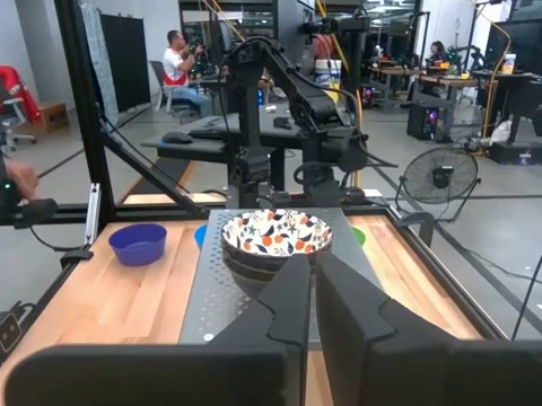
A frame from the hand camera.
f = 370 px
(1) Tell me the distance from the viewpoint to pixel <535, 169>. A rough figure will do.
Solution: I'd say 396 centimetres.
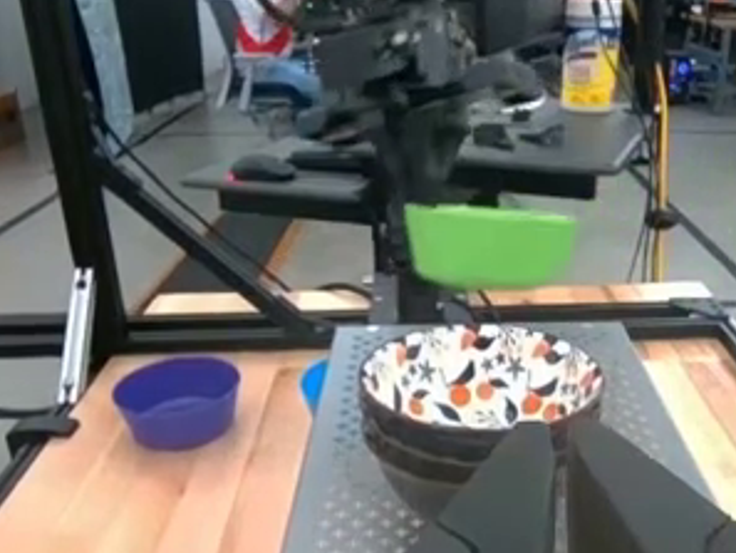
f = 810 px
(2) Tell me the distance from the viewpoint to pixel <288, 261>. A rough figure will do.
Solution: I'd say 359 centimetres.
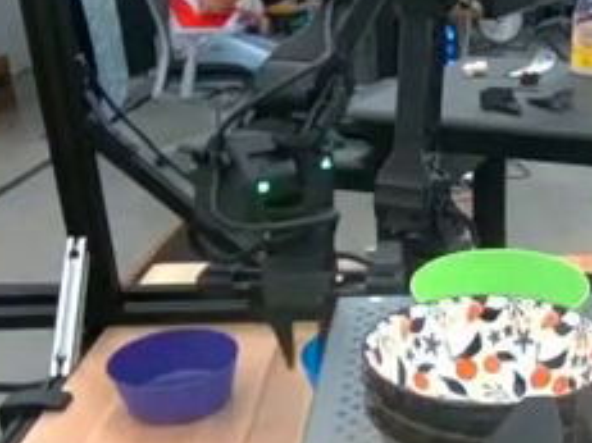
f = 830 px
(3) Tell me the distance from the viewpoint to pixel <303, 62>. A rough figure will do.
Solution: I'd say 75 centimetres.
